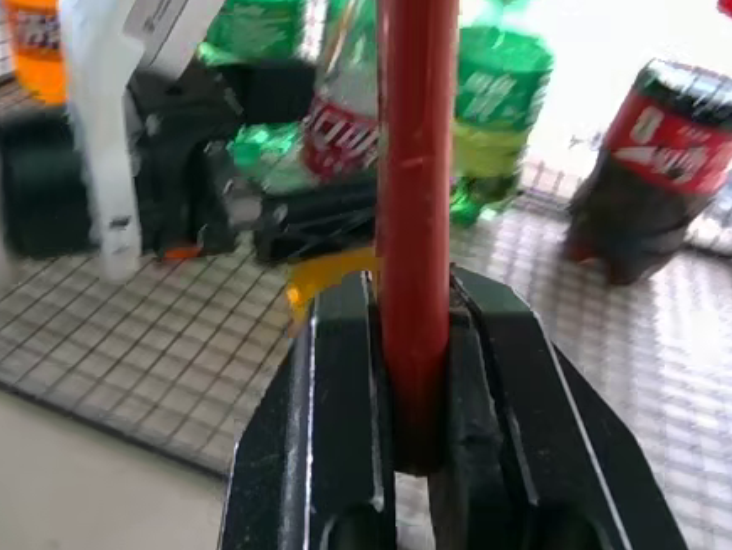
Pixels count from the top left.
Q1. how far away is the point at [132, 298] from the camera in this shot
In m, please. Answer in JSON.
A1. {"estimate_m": 0.288}

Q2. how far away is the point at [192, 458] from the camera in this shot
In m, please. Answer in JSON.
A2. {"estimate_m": 0.232}

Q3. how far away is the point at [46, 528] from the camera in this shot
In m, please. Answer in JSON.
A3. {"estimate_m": 0.203}

